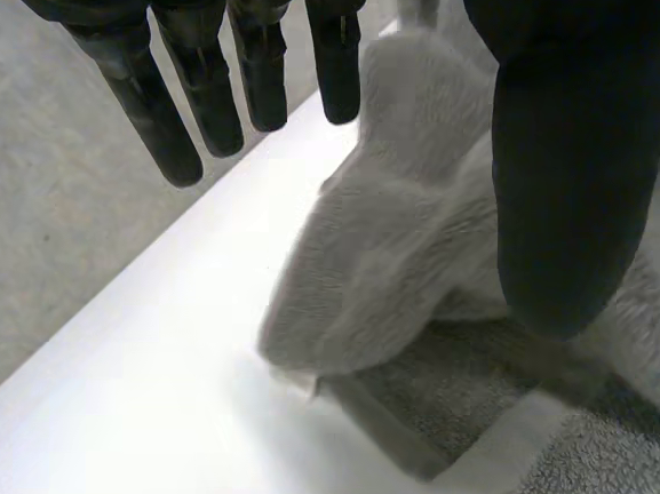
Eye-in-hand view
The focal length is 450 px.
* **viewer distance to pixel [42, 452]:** 40.9 centimetres.
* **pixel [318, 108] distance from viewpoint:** 74.1 centimetres.
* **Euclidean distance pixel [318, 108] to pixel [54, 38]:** 37.0 centimetres.
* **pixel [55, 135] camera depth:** 59.5 centimetres.
